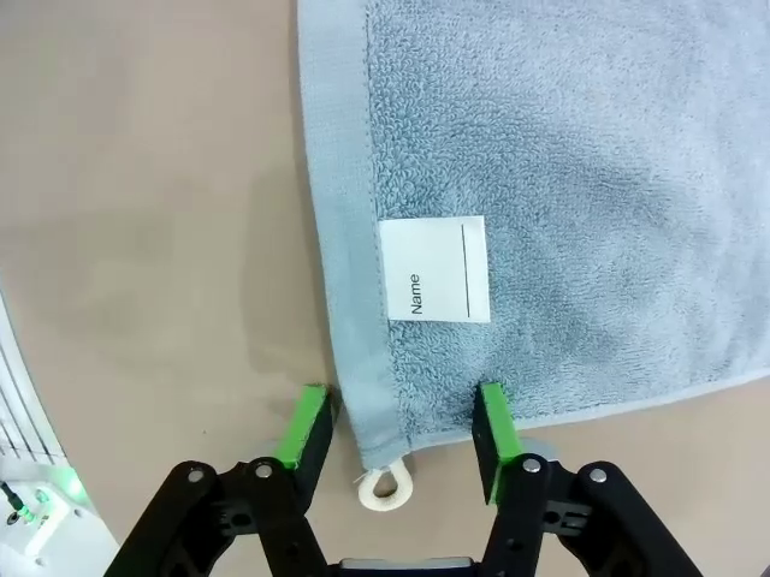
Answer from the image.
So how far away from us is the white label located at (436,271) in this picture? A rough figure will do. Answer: Around 13 centimetres.
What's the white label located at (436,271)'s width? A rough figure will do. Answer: Around 3 centimetres.
